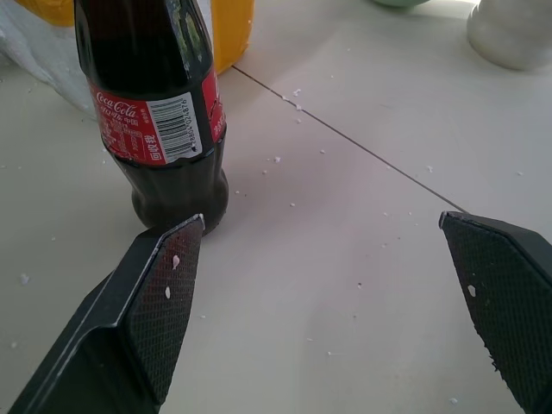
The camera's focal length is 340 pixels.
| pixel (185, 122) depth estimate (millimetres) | 139 |
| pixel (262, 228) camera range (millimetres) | 223 |
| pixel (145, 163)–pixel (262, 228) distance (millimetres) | 95 |
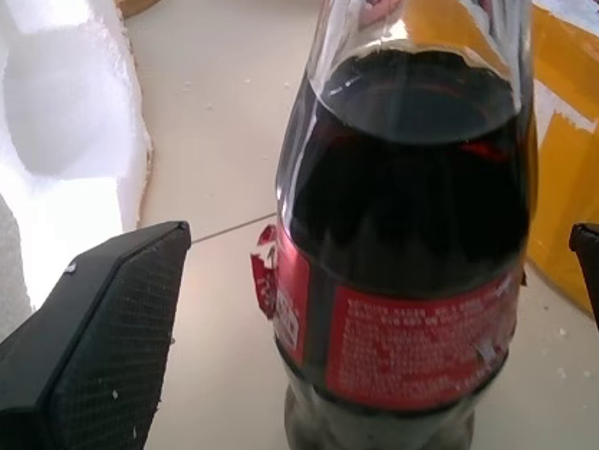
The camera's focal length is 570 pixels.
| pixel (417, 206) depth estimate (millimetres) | 92 |
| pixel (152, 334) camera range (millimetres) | 86 |
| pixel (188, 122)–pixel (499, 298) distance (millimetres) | 237 |
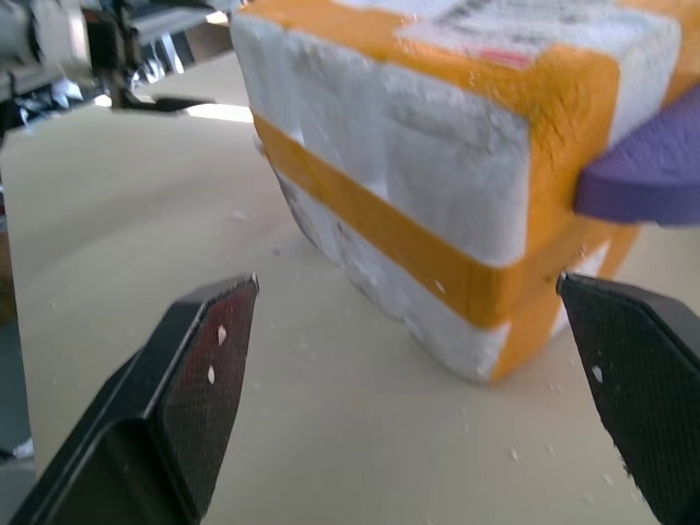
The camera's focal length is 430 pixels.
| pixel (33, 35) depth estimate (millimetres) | 378 |
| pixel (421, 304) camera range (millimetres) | 263 |
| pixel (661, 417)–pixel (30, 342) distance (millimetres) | 468 |
